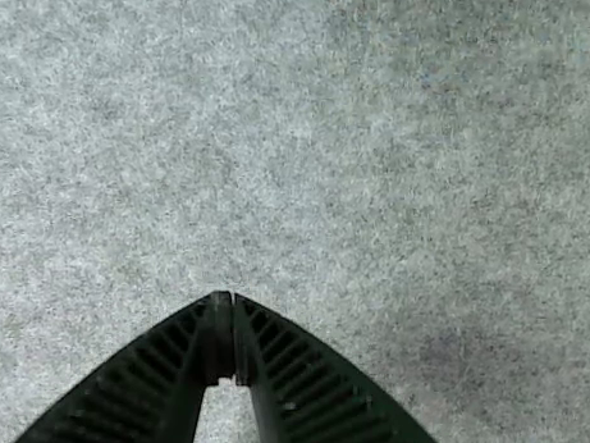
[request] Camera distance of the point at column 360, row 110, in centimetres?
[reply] ~23.0 centimetres
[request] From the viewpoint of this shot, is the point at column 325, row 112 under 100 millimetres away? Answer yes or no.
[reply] no
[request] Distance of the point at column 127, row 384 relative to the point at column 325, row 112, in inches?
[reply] ~6.1 inches
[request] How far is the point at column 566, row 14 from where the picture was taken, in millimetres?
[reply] ~226 millimetres
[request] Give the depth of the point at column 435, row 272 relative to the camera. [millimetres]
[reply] ~246 millimetres
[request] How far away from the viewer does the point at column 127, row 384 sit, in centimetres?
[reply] ~9.9 centimetres
